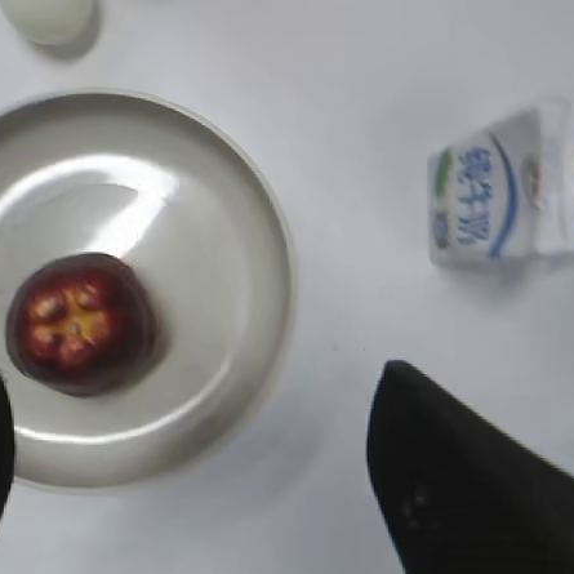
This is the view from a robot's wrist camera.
Q: Which side edge, right or left, could the apple at pixel 79,321 reach only after the longer sideways trip?
A) right
B) left
A: A
Q: Is there more horizontal room between the apple at pixel 79,321 and the left edge of the photo than between it and the right edge?
A) no
B) yes
A: A
